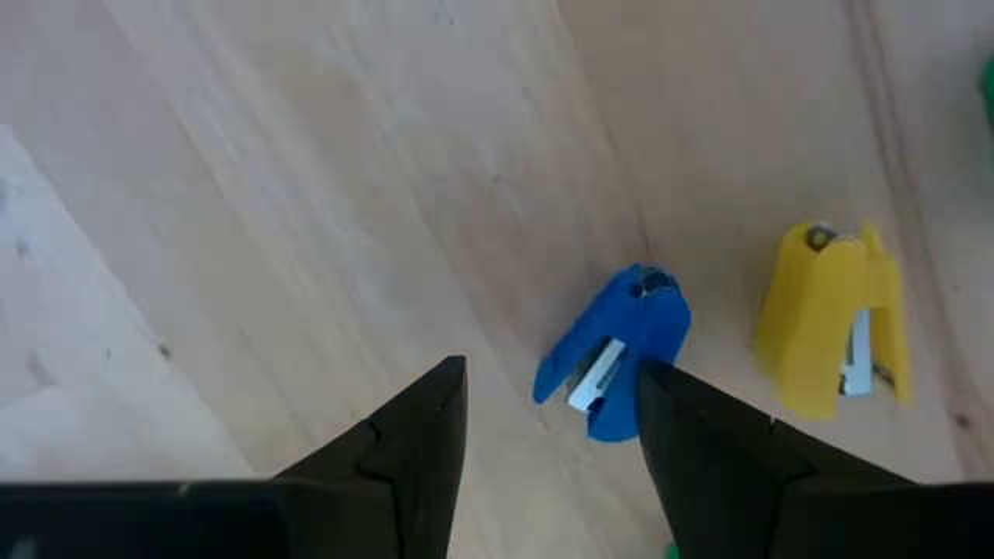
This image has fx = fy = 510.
**If sunlight bounced off a mirror at the blue stapler located at (614, 356) and landed on the yellow stapler located at (831, 320), which way in the frame would the reflected light travel, left or right?**
right

**Which has fewer pixel columns between it and the image's right edge: the blue stapler located at (614, 356) or the yellow stapler located at (831, 320)?**
the yellow stapler

